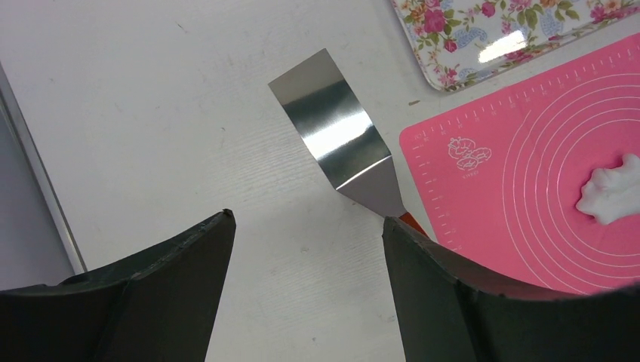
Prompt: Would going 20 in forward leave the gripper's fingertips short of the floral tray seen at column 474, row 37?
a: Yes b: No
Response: b: No

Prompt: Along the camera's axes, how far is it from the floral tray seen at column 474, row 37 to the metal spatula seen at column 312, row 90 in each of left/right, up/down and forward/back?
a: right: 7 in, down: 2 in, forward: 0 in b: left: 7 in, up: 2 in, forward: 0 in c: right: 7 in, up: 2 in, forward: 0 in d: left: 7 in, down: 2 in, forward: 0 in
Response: d: left: 7 in, down: 2 in, forward: 0 in

